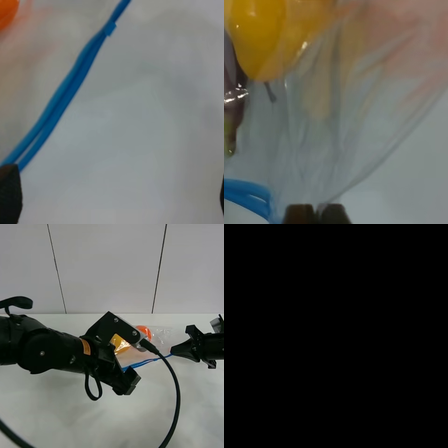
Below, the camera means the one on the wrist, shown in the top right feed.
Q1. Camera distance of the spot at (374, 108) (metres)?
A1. 0.266 metres

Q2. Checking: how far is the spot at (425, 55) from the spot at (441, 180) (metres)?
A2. 0.062 metres

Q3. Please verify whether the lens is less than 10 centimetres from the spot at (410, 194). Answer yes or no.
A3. no

